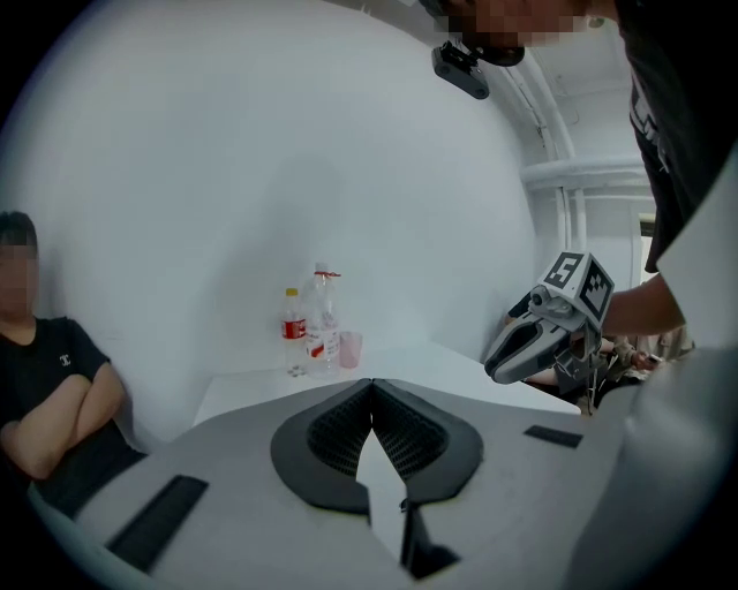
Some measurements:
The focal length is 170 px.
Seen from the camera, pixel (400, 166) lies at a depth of 21 inches.
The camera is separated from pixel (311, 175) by 16 inches.
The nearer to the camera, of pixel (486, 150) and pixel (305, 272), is pixel (305, 272).
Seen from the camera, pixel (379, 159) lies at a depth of 19 inches.
